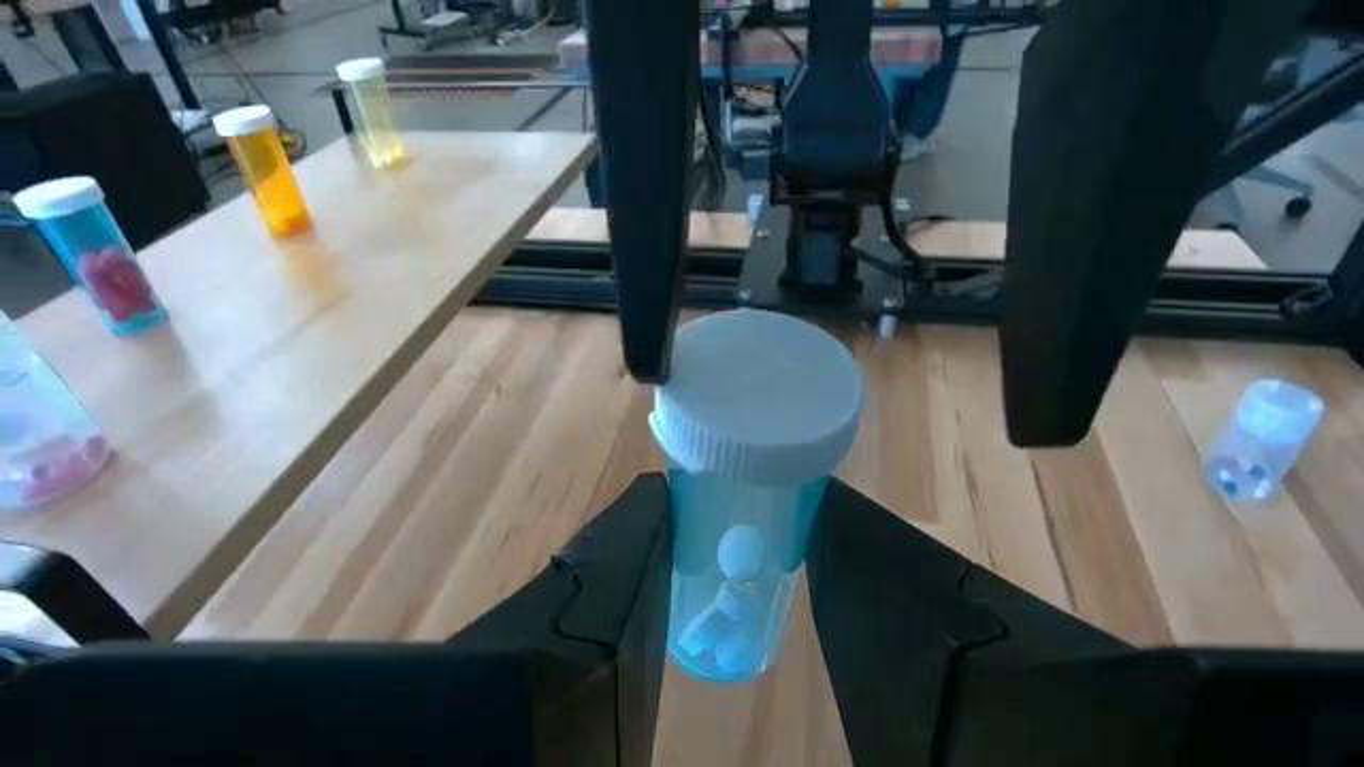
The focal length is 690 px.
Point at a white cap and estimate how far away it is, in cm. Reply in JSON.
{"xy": [755, 416], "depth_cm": 8.5}
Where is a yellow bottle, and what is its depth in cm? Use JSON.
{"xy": [244, 124], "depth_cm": 33.8}
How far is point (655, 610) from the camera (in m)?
0.079
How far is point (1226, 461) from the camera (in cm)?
37.5
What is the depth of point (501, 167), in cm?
43.1
